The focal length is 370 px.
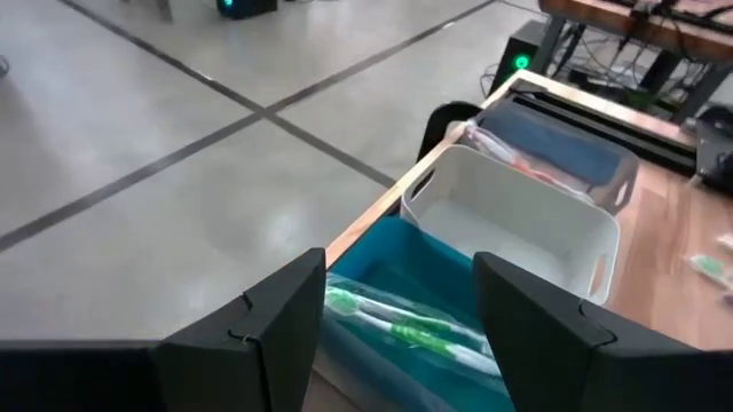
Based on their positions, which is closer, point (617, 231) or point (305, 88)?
point (617, 231)

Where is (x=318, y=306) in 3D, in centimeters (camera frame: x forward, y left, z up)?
(9.7, 1.3, -2.5)

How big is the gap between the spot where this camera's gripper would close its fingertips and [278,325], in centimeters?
5.0

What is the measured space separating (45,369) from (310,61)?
292.9 centimetres

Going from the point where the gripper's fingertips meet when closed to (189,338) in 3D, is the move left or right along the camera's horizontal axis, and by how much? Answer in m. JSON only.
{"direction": "left", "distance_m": 0.039}

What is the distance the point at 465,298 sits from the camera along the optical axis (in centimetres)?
34.5

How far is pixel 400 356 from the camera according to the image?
29.5 cm

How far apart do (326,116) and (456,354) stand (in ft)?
6.753

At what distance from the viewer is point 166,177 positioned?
1.670m

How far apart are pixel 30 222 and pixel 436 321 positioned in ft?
5.704

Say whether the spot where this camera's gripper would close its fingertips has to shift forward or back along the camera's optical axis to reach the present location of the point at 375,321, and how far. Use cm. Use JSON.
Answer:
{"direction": "forward", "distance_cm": 17.3}

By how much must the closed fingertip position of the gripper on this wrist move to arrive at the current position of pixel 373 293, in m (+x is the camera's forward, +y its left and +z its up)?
(0.185, 0.006, -0.048)

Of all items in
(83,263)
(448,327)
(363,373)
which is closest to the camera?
(363,373)

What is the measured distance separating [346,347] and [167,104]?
225.8 centimetres

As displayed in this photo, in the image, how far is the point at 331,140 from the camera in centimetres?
203.5

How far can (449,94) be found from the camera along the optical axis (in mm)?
2612

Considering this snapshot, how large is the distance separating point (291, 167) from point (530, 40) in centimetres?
150.9

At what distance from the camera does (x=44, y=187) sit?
60.59 inches

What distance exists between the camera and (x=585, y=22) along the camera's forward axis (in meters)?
1.412

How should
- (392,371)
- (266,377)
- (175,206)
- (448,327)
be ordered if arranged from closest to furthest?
(266,377) → (392,371) → (448,327) → (175,206)

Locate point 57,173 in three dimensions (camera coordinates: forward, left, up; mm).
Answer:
(1607, 1363, 158)

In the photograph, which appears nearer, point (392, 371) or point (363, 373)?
point (392, 371)

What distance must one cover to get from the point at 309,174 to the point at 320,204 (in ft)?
0.705

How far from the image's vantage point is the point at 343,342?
258mm

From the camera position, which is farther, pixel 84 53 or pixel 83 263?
pixel 84 53

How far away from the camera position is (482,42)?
3416mm

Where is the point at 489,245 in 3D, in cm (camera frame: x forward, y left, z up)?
(43.0, -14.0, -4.2)
